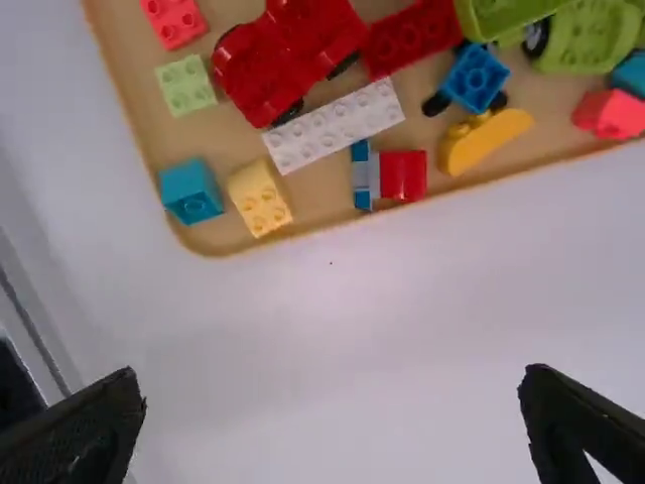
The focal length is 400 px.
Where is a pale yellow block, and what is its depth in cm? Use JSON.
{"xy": [254, 191], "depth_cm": 28.5}
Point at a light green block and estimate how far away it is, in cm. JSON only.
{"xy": [184, 81], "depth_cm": 26.4}
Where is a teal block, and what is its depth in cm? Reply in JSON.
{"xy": [191, 197], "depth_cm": 28.3}
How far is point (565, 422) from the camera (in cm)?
7.8
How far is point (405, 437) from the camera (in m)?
0.362
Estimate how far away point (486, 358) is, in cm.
34.4
